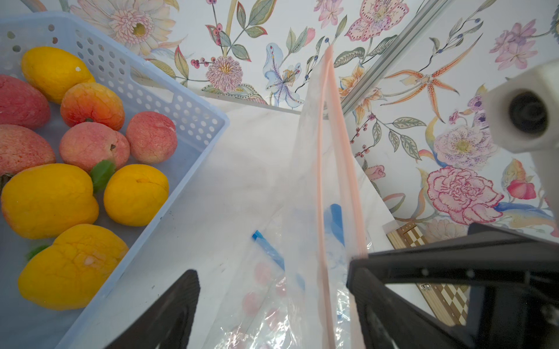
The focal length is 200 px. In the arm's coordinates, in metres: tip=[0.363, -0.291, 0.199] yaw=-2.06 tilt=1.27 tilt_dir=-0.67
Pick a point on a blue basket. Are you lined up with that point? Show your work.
Blue basket: at (194, 121)
Where the gripper would land, going straight down: (192, 327)
Offset right in the image ≈ -0.076 m
Offset up in the image ≈ 0.239 m
Image right, in the arm's axes = (cos(yaw), sin(yaw)) = (cos(-2.06), sin(-2.06)) = (-0.470, -0.883)
Image up, in the arm's axes = (-sin(yaw), cos(yaw)) = (0.883, -0.470)
Move = offset right × image right + offset up × image up = -0.076 × (-0.470, -0.883) + 0.239 × (0.883, -0.470) = (0.247, -0.045) m
New position = tip + move = (0.363, -0.291) + (0.247, -0.045) = (0.610, -0.336) m
Length of the move = √(0.247² + (-0.045)²) = 0.251 m
Lined up (within 0.02 m)? 0.251 ≥ 0.02, so no
